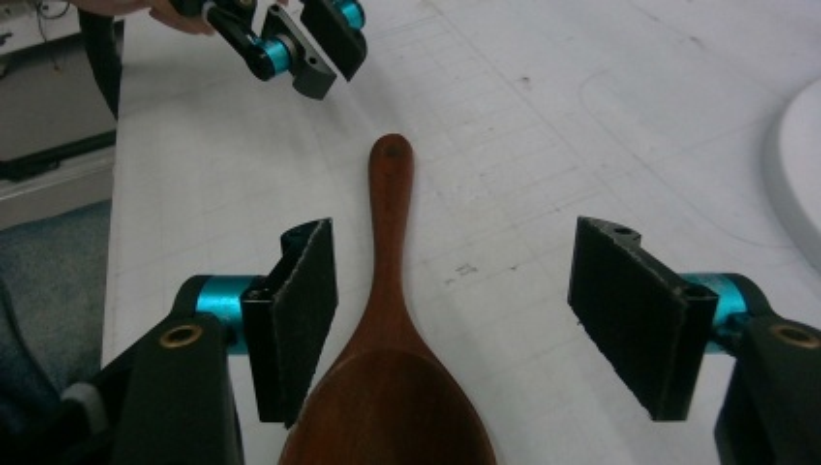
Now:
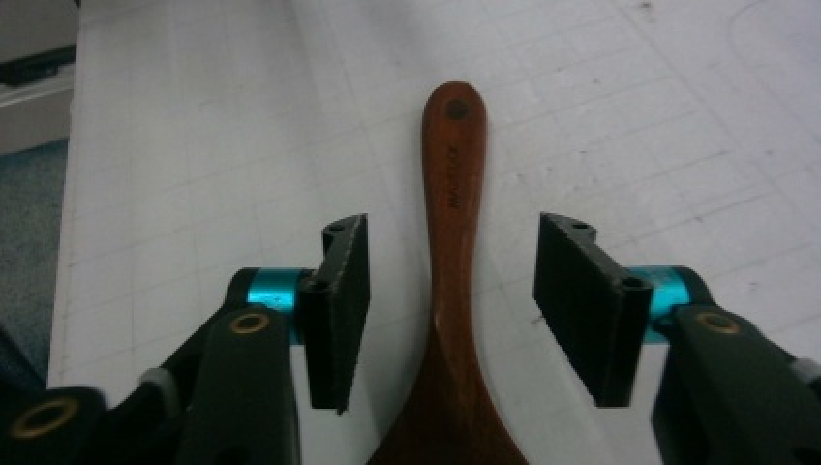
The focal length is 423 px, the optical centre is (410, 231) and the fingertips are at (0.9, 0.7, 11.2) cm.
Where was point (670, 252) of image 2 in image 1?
[538, 232]
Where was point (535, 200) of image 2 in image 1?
[448, 207]
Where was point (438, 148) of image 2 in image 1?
[379, 175]
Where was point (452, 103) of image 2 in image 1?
[389, 147]
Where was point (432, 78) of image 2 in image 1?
[377, 133]
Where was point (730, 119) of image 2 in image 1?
[579, 146]
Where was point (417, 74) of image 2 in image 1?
[367, 131]
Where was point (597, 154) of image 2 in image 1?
[491, 174]
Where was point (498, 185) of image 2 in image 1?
[423, 199]
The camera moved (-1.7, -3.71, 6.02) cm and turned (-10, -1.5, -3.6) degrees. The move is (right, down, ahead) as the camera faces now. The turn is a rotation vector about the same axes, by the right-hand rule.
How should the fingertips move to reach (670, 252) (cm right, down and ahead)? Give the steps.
Match in image 1: (538, 232)
Lens distortion: small
With the camera's turn undone = (538, 232) rotated by (10, 1.5, 3.6) degrees = (554, 166)
Disparity in x = 554 - 670 = -116 px
Pixels from centre = 554 - 410 = 144 px
Depth = (focal length * move right - pixels from centre * move ahead) / disparity = (423 * (-1.7) - 144 * 6.02) / (-116) = (-719.1 - 866.88) / (-116) = -1585.98 / (-116) = 13.7 cm
Right of the camera = (x - centre x) * depth / focal length = (670 - 410) * 13.7 / 423 = 8.4 cm
Down from the camera = (y - centre y) * depth / focal length = (252 - 231) * 13.7 / 423 = 0.7 cm
Offset = (right, down, depth) - fingertips = (8.4, 0.7, 13.7) - (0.9, 0.7, 11.2) = (7.5, 0.0, 2.5) cm
Between the fingers? no
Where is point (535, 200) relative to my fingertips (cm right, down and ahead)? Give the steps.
Match in image 1: (448, 207)
Lens distortion: small
With the camera's turn undone = (448, 207) rotated by (10, 1.5, 3.6) degrees = (464, 134)
Disparity in x = 464 - 535 = -71 px
Pixels from centre = 464 - 410 = 54 px
Depth = (focal length * move right - pixels from centre * move ahead) / disparity = (423 * (-1.7) - 54 * 6.02) / (-71) = (-719.1 - 325.08) / (-71) = -1044.18 / (-71) = 14.7 cm
Right of the camera = (x - centre x) * depth / focal length = (535 - 410) * 14.7 / 423 = 4.3 cm
Down from the camera = (y - centre y) * depth / focal length = (200 - 231) * 14.7 / 423 = -1.1 cm
Offset = (right, down, depth) - fingertips = (4.3, -1.1, 14.7) - (0.9, 0.7, 11.2) = (3.4, -1.8, 3.5) cm
Between the fingers? no
